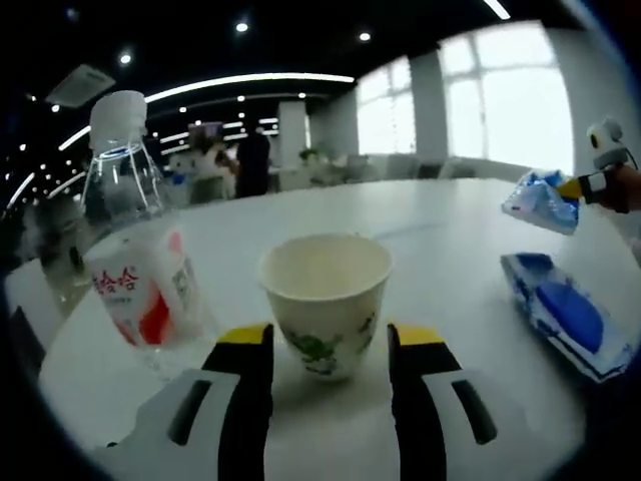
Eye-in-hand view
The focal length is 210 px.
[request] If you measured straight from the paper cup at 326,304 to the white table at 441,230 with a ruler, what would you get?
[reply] In the real scene, the paper cup at 326,304 and the white table at 441,230 are separated by 33.8 cm, point to point.
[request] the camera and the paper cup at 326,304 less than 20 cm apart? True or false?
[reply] true
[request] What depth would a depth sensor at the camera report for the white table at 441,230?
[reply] From the viewpoint of this photo, the white table at 441,230 is 34.7 cm away.
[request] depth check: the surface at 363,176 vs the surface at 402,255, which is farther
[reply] Comparing the surface at 402,255 and the surface at 363,176, the more distant object is the surface at 363,176.
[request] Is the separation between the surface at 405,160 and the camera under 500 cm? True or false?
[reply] true
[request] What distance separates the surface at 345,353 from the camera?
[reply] The surface at 345,353 appears at a camera distance of 9.4 cm.
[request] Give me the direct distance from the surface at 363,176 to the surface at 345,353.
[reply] The distance from the surface at 363,176 to the surface at 345,353 is 280.1 cm.
